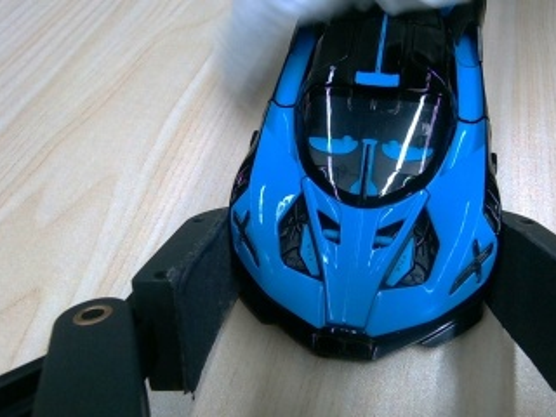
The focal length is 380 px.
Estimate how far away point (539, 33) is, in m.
0.157
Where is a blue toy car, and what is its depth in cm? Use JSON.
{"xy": [365, 211], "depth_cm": 8.4}
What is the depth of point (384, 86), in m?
0.091
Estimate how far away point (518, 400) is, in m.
0.090
